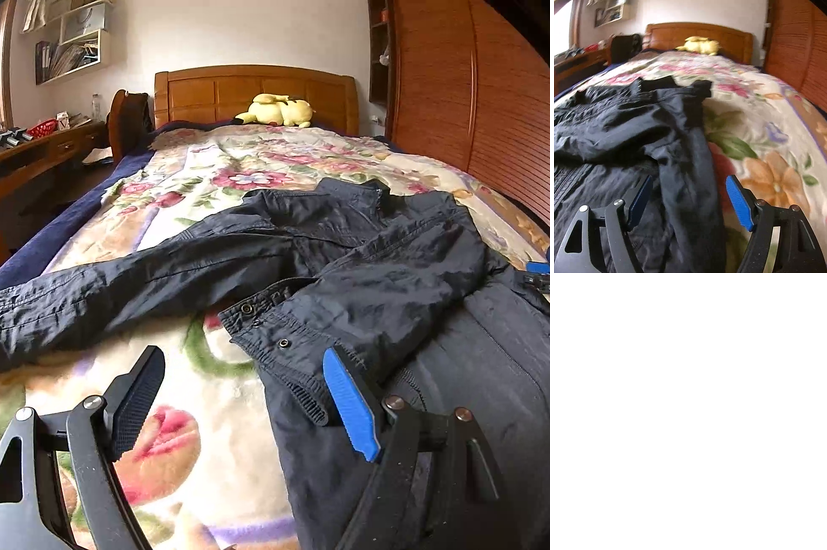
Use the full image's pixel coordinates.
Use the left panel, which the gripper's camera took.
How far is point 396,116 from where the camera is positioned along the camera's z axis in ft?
4.379

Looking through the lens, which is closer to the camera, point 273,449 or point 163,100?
point 273,449

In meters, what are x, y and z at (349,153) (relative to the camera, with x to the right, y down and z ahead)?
(0.343, -0.535, 1.036)

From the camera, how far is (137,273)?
0.764 ft

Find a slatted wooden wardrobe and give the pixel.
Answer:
[504, 106]

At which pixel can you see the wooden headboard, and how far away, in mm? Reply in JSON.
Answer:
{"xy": [250, 94], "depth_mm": 1364}

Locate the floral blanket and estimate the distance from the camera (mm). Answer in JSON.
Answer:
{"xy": [208, 178], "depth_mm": 597}

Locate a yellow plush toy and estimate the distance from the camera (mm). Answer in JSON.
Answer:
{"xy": [278, 111], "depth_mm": 1291}

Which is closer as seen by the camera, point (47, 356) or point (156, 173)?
point (47, 356)

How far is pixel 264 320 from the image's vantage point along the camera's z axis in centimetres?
22.7

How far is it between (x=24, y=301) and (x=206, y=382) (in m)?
0.227

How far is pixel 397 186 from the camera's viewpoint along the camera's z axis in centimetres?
66.0

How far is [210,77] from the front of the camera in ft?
4.108

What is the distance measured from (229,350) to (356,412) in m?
0.144

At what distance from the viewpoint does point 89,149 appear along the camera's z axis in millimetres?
1117

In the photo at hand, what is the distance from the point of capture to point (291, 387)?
0.559 ft

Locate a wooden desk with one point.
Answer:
(17, 157)

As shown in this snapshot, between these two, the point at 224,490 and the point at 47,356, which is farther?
the point at 47,356

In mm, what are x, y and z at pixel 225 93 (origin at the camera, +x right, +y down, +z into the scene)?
(-268, -1146, 1322)

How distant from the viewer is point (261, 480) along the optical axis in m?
0.119

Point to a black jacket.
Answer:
[377, 271]

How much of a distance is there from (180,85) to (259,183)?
1.279 meters

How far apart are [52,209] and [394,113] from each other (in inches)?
77.49
